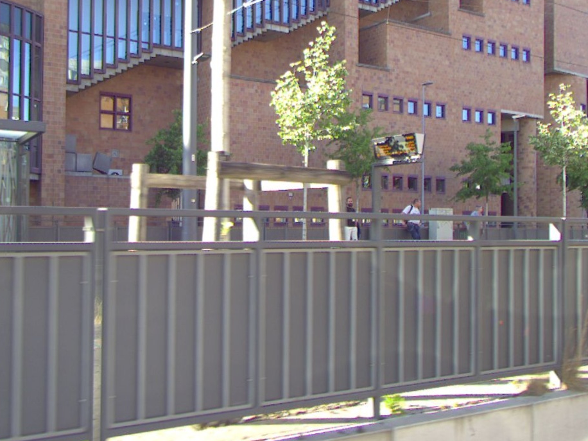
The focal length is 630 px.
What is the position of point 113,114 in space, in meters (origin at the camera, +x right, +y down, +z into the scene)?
(-10.36, -5.85, 35.14)

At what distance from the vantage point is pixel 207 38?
3.50 m

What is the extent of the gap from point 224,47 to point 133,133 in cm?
2979

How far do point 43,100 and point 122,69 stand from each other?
22.1ft

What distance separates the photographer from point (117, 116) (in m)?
32.1

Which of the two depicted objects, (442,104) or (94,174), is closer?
(94,174)

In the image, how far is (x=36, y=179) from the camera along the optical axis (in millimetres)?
25739

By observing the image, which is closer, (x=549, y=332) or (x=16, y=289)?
(x=549, y=332)

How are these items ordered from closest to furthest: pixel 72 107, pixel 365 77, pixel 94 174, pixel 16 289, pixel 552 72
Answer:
pixel 16 289
pixel 94 174
pixel 72 107
pixel 365 77
pixel 552 72

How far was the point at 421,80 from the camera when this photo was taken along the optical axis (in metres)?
35.8

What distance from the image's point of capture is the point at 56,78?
25985 millimetres

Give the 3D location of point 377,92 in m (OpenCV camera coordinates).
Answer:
(4.69, -7.15, 37.53)

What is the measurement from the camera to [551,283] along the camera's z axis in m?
4.00

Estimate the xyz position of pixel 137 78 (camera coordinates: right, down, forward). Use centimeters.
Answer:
(-818, -714, 3216)

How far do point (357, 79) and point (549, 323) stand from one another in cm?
3370

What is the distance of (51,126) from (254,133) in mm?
10550

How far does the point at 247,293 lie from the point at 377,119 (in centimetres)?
3560

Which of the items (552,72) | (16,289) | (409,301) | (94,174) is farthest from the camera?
(552,72)

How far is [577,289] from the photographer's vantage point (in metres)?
4.18

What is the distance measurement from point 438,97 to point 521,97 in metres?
8.24

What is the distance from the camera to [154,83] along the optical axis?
32.7 m

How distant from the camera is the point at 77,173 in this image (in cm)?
2760

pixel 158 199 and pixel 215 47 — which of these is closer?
pixel 215 47
